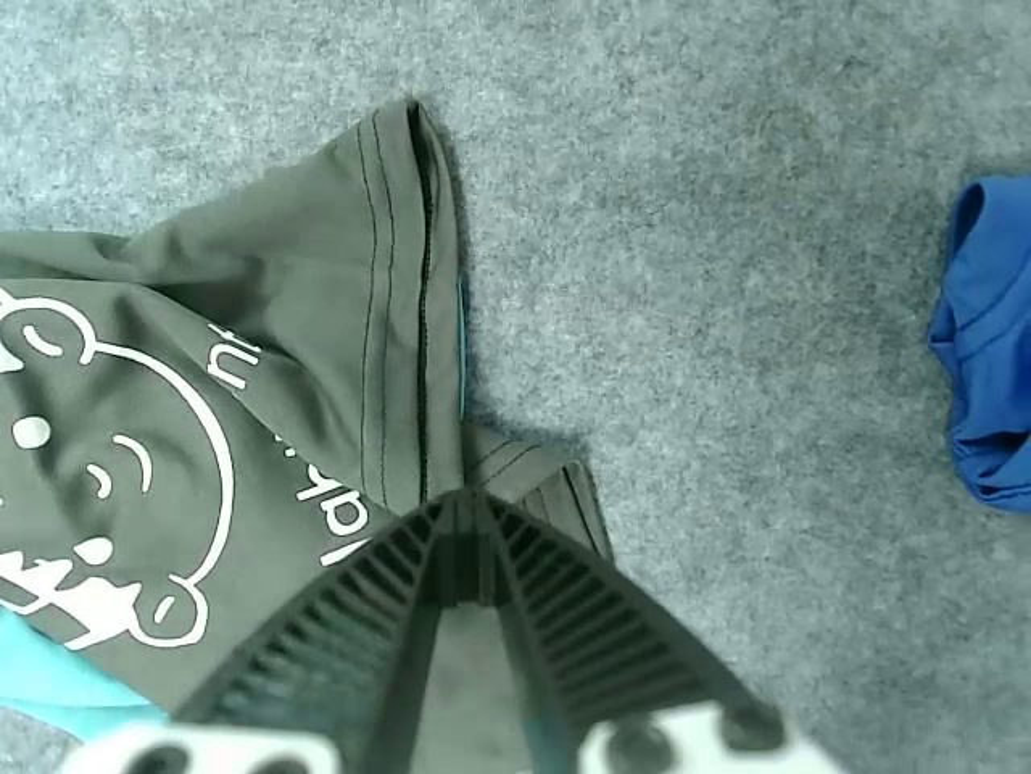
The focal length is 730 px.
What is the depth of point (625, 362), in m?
0.252
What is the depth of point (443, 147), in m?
0.247
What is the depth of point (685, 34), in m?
0.239
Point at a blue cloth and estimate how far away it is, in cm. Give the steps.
Location: (983, 315)
Opposite edges: (980, 181), (980, 500)
Apparent size = 500 − 181 = 319 px
Physical size ≈ 10.0 cm
Distance = focal length × physical size ÷ apparent size = 730 × 10.0 ÷ 319 = 22.9 cm
